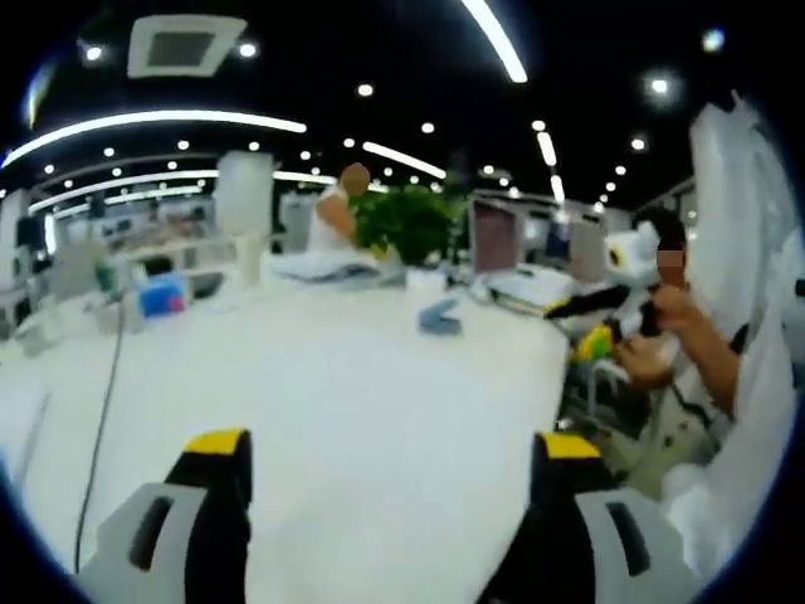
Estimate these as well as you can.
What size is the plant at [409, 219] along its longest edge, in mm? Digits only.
279
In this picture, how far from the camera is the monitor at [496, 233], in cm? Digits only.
81.3
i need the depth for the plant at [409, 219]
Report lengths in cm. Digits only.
64.9
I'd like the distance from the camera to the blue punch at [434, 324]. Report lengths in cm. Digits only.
43.0
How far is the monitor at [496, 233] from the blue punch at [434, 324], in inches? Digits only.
21.2
